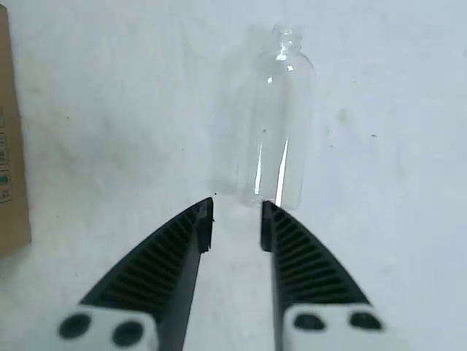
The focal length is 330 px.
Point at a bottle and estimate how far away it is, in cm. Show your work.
Location: (271, 166)
Edges: (250, 112), (310, 120)
Apparent size = √((310 − 250)² + (120 − 112)²) = 61 px
Actual size ≈ 4.3 cm
Distance from the camera = focal length × actual size / apparent size = 330 × 4.3 / 61 = 23.3 cm
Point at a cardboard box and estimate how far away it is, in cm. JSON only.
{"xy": [15, 229], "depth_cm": 20.7}
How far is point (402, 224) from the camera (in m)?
0.238
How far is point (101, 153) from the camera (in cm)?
22.2
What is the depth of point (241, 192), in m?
0.230
